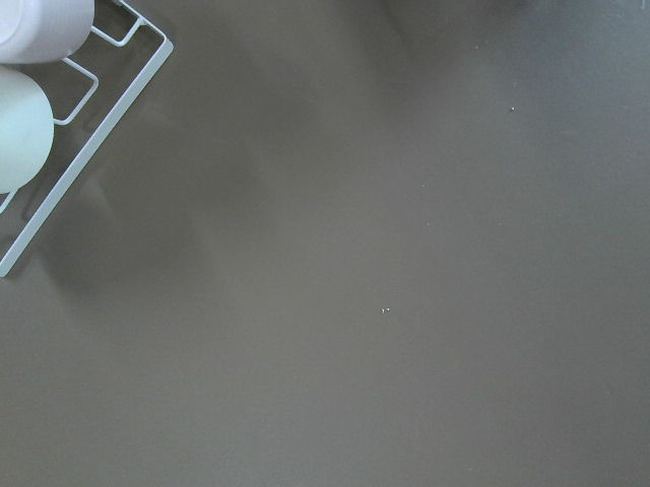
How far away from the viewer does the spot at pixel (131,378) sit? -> About 36.3 centimeters
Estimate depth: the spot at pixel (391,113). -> About 35.2 centimeters
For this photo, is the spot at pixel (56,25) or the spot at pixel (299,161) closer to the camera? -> The spot at pixel (56,25)
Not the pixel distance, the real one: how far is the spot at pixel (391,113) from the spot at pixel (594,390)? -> About 25.1 centimeters
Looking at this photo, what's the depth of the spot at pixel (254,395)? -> About 35.7 centimeters
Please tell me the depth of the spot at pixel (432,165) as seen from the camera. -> About 35.0 centimeters
